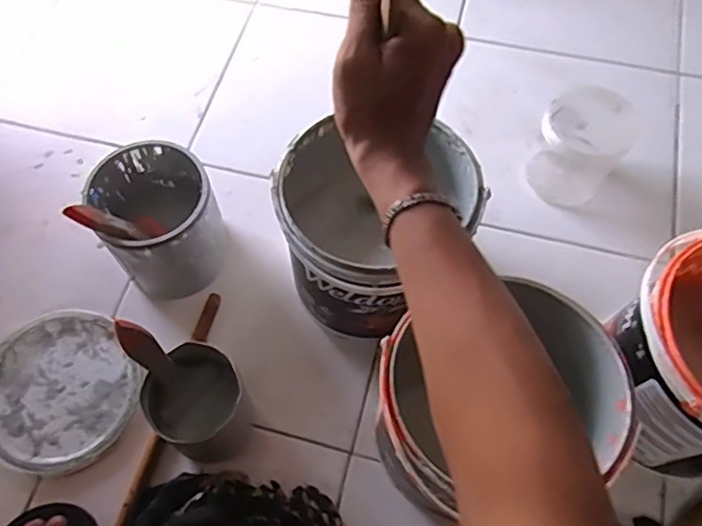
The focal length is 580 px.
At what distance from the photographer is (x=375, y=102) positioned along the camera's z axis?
0.348 metres

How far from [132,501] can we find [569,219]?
57.3 centimetres

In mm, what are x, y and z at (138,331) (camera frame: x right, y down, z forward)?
(-176, 57, 466)

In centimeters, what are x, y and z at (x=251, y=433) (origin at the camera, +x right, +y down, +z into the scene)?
(-10.4, 17.6, 58.9)

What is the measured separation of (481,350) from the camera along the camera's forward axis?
0.906 feet

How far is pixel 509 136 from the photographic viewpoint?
0.754 meters

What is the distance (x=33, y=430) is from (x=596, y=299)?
619 millimetres

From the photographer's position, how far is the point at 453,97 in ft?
2.507

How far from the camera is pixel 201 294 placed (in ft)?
2.180

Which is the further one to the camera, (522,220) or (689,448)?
(522,220)

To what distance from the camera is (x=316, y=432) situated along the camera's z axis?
0.599 m

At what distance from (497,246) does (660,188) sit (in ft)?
0.695

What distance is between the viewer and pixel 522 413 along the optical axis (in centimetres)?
25.5

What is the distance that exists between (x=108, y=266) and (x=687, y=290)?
611mm

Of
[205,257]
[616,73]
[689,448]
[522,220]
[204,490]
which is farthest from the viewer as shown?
[616,73]

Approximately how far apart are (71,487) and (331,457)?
0.264 meters

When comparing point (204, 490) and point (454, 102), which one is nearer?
point (204, 490)

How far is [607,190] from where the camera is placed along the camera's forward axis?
726mm

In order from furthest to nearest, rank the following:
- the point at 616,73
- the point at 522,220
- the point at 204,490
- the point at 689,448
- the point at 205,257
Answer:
the point at 616,73 → the point at 522,220 → the point at 205,257 → the point at 204,490 → the point at 689,448

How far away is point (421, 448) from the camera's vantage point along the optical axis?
424 millimetres

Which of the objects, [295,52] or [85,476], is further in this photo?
[295,52]

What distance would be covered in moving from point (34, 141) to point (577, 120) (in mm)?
664

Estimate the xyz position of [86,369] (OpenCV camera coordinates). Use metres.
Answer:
(-0.291, 0.117, 0.615)
